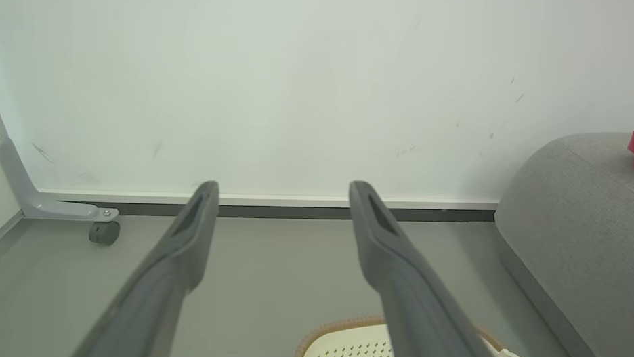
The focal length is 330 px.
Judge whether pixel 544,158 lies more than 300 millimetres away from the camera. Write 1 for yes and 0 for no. 1
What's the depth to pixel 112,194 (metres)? About 0.722 metres from the camera.
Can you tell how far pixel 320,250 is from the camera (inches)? Maybe 30.1 inches.
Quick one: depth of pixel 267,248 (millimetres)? Looks like 751 millimetres.
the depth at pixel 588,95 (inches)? It's 29.8 inches away.
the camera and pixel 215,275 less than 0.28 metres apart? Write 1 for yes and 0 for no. 0
